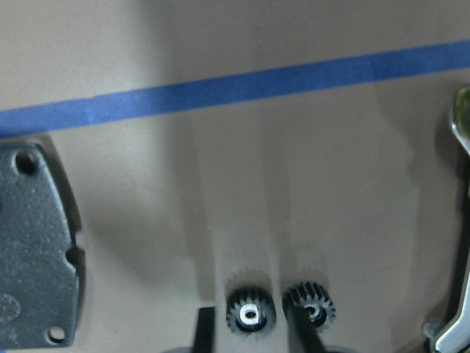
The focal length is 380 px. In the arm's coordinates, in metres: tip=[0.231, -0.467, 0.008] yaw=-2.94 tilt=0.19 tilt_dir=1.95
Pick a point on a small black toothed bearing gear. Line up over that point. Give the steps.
Small black toothed bearing gear: pixel (250, 310)
Where the gripper would land: (250, 318)
Gap right in the picture ≈ 0.000 m
Gap up in the picture ≈ 0.004 m
Picture right, in the arm's axes = (cos(yaw), sin(yaw)) = (cos(-2.94), sin(-2.94)) = (-0.980, -0.200)
Picture up, in the arm's axes = (-sin(yaw), cos(yaw)) = (0.200, -0.980)
Move = gap right · picture right + gap up · picture up = 0.000 · (-0.980, -0.200) + 0.004 · (0.200, -0.980) = (0.001, -0.004) m
Target = tip + move = (0.231, -0.467) + (0.001, -0.004) = (0.232, -0.471) m
Length of the move = √(0.001² + (-0.004)²) = 0.004 m
Lined up before moving (within 0.02 m)? 0.004 < 0.02, so yes
